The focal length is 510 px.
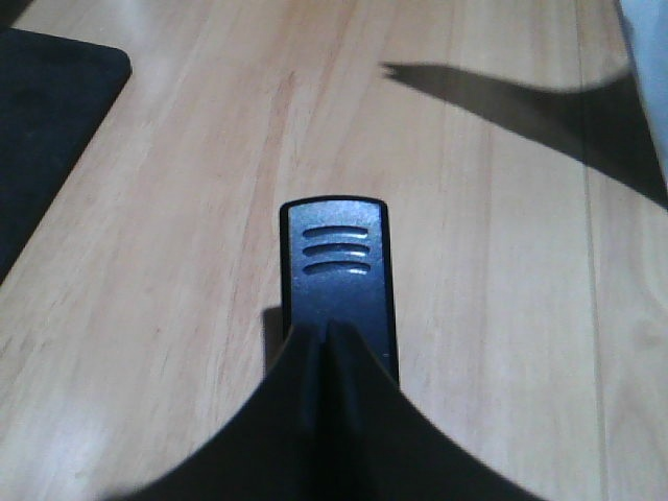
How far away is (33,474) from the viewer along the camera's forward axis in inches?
7.71

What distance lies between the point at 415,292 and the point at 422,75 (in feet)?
0.480

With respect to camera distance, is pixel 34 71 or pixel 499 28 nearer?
pixel 34 71

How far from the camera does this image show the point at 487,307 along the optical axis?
9.06 inches

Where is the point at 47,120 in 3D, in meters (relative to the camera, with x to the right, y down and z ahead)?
(-0.137, -0.054, 0.258)

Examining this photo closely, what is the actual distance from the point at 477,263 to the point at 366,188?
0.067 m

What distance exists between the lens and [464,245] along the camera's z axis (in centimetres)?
24.7

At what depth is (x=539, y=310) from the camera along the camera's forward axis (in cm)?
22.9

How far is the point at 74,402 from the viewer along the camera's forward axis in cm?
21.2

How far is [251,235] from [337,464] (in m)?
0.174

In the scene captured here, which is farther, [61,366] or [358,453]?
[61,366]

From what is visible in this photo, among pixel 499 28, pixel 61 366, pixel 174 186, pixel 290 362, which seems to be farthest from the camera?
pixel 499 28

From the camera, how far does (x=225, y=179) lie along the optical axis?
0.897ft

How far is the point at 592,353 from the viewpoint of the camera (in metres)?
0.219

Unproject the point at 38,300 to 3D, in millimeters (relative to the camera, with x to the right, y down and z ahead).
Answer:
(-129, 32, 235)

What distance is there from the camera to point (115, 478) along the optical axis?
7.73 inches

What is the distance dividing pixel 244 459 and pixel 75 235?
0.219m

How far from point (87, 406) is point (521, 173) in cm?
23.1

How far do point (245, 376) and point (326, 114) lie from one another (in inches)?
6.11

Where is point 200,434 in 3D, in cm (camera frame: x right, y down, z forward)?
(-4.8, 8.1, 20.5)

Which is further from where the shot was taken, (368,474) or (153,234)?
(153,234)

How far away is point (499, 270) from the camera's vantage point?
0.240m

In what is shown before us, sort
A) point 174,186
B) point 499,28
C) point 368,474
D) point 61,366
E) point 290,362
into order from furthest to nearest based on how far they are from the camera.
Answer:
point 499,28 > point 174,186 > point 61,366 > point 290,362 > point 368,474
